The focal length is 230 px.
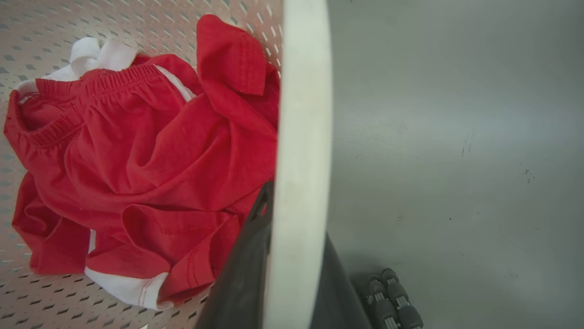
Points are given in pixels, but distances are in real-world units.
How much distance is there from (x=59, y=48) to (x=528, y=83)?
510 mm

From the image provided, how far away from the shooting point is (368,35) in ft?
0.973

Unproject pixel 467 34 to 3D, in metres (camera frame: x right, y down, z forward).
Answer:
(0.220, -0.189, 0.273)

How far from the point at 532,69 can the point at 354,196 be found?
0.274 m

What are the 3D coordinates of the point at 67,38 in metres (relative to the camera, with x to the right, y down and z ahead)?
(-0.185, -0.118, 0.169)

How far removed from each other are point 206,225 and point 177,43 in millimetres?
141

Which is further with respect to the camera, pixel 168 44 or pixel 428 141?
pixel 428 141

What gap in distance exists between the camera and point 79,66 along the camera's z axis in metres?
0.180

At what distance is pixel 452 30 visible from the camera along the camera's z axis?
0.904 ft

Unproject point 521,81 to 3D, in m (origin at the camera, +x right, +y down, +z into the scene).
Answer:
(0.294, -0.132, 0.275)

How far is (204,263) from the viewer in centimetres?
14.7

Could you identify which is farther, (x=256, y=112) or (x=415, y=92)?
(x=415, y=92)

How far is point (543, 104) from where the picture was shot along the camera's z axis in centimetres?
27.5

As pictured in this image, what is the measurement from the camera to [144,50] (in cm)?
17.6

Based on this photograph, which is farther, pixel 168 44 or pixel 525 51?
pixel 525 51

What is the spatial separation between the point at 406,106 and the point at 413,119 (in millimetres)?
21

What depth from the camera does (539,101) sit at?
27.6 cm

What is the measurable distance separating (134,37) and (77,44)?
0.170ft

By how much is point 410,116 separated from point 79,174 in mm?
370

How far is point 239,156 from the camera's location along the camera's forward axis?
0.519ft

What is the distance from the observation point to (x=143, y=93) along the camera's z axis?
0.155 meters
